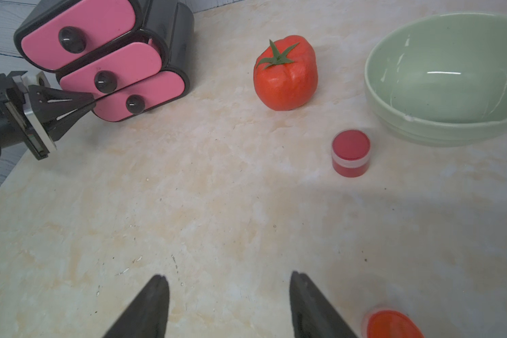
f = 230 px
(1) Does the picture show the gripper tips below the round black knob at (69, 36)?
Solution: Yes.
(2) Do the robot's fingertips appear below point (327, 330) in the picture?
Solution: No.
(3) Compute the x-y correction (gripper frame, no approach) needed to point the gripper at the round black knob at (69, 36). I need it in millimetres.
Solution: Just 203mm to the left and 76mm up.
